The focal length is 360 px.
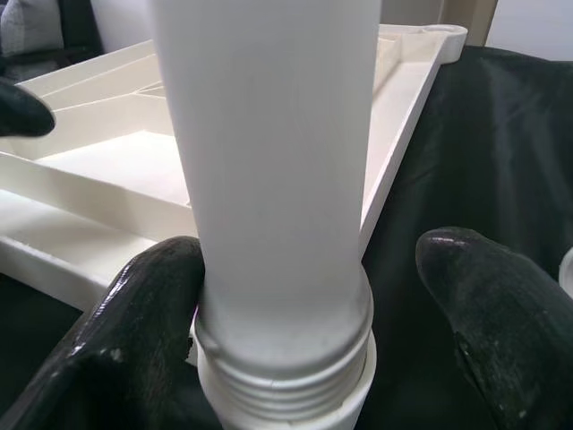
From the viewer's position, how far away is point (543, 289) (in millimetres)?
64

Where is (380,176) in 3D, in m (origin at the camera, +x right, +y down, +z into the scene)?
(0.048, -0.016, 0.182)

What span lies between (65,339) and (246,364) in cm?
3.5

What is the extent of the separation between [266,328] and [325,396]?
0.86 inches

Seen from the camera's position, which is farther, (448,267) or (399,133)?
(399,133)

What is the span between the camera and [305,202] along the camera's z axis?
0.213 feet

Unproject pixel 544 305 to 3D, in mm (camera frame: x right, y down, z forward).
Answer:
(44, 17, 61)

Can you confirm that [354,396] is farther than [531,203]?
No

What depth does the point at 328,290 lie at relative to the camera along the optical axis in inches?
2.99

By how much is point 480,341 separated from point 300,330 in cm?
3.5

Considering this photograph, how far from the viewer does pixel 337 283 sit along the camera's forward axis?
77mm

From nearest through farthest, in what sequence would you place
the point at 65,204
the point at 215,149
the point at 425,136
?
the point at 215,149
the point at 65,204
the point at 425,136

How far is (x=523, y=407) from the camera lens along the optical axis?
6.0cm

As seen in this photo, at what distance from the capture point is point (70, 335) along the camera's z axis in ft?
0.218

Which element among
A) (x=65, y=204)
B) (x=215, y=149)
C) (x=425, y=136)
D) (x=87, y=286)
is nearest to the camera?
(x=215, y=149)

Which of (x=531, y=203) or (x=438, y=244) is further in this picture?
(x=531, y=203)

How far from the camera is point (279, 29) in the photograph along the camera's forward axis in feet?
0.175

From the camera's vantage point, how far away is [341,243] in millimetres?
75

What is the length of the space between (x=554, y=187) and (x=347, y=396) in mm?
232

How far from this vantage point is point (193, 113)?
6.0 centimetres

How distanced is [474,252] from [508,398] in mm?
29

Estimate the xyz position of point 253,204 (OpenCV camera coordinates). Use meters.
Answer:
(-0.006, -0.001, 0.064)

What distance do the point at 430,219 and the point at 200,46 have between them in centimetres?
17.4
